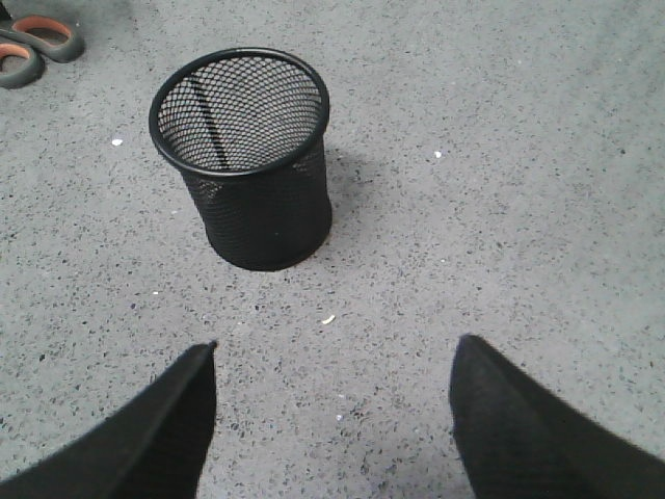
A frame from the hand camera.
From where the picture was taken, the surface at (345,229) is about 32.5 centimetres away.
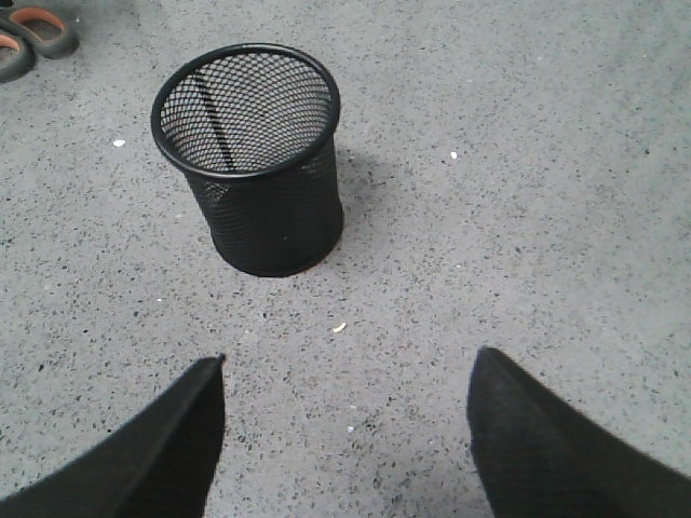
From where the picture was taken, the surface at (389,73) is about 39.8 centimetres away.
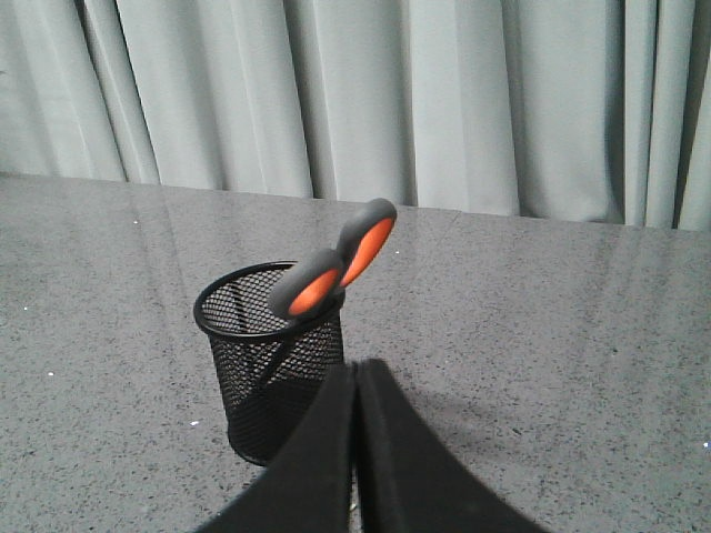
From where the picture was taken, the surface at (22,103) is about 93.8 centimetres away.
